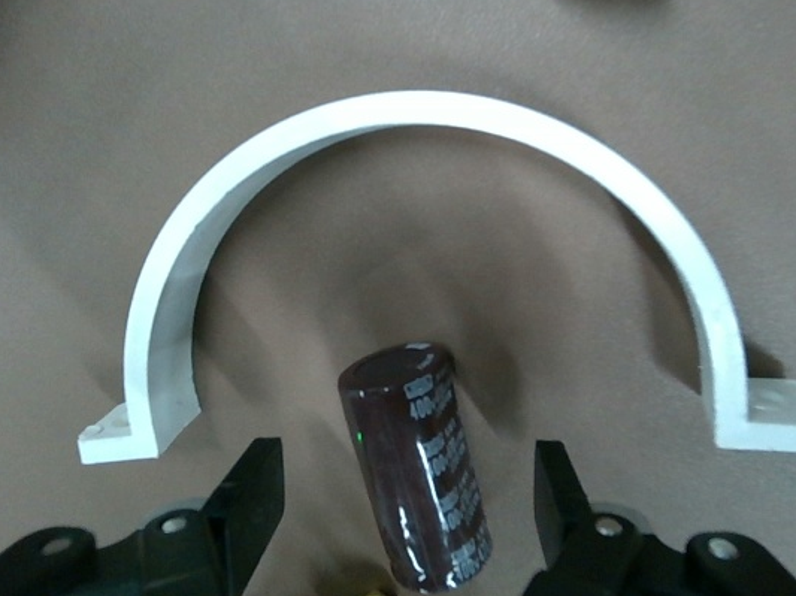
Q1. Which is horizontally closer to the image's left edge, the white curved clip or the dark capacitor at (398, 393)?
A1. The dark capacitor.

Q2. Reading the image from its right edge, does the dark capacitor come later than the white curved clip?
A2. Yes.

